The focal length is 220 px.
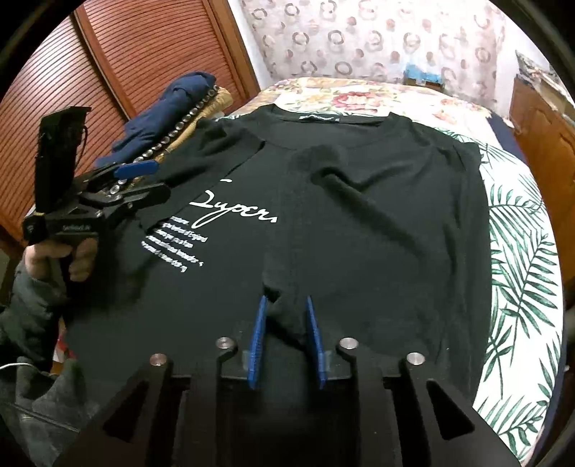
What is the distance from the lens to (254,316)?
126mm

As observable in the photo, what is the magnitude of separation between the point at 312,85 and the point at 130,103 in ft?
2.987

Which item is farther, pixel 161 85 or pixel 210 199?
pixel 161 85

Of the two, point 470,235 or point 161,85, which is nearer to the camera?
point 470,235

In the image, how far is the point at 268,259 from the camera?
145 mm

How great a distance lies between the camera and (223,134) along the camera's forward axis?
0.250 meters

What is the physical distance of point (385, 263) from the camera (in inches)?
5.06

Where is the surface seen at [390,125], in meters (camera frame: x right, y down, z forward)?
(0.122, -0.140, 0.218)

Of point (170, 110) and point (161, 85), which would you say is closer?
point (170, 110)

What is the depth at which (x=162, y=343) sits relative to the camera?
0.124 m

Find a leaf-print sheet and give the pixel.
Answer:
(518,251)

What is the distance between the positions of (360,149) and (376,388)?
0.685ft

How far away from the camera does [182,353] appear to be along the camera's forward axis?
0.118m

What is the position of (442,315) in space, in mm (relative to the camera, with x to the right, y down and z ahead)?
(88, 41, 99)

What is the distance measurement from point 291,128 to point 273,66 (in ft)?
6.626

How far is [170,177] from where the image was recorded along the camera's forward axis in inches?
8.49

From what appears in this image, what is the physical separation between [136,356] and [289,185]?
0.595 ft

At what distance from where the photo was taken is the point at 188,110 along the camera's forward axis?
0.261 meters
